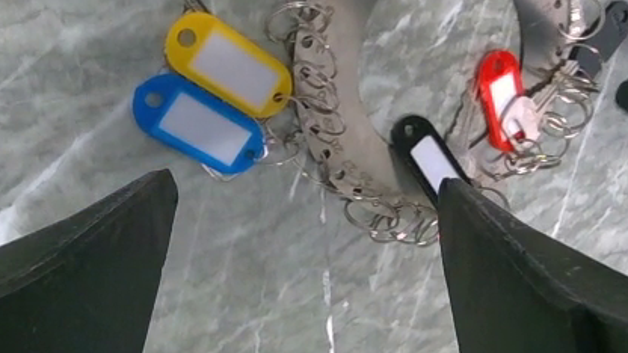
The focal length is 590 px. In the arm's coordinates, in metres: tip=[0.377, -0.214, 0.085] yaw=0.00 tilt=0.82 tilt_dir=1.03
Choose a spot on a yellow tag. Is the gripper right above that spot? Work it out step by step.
Yellow tag: at (206, 50)
Spot straight below the gripper: (217, 130)
Gap right in the picture ≈ -0.004 m
Gap up in the picture ≈ 0.028 m
Picture right, in the arm's axes = (cos(yaw), sin(yaw)) = (cos(0.00), sin(0.00)) = (1.000, 0.000)
Picture up, in the arm's axes = (-sin(yaw), cos(yaw)) = (0.000, 1.000)
Move = gap right · picture right + gap up · picture up = -0.004 · (1.000, 0.000) + 0.028 · (0.000, 1.000) = (-0.004, 0.028) m
Goal = tip + move = (0.377, -0.214) + (-0.004, 0.028) = (0.373, -0.186) m
Length of the move = √((-0.004)² + 0.028²) = 0.028 m
Lined up (within 0.02 m)? 0.028 ≥ 0.02, so no
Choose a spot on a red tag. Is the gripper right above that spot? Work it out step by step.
Red tag: at (498, 73)
Spot straight below the gripper: (217, 130)
Gap right in the picture ≈ 0.128 m
Gap up in the picture ≈ 0.014 m
Picture right, in the arm's axes = (cos(yaw), sin(yaw)) = (cos(0.00), sin(0.00)) = (1.000, 0.000)
Picture up, in the arm's axes = (-sin(yaw), cos(yaw)) = (0.000, 1.000)
Move = gap right · picture right + gap up · picture up = 0.128 · (1.000, 0.000) + 0.014 · (0.000, 1.000) = (0.128, 0.014) m
Goal = tip + move = (0.377, -0.214) + (0.128, 0.014) = (0.505, -0.200) m
Length of the move = √(0.128² + 0.014²) = 0.129 m
Lined up (within 0.02 m)? 0.129 ≥ 0.02, so no
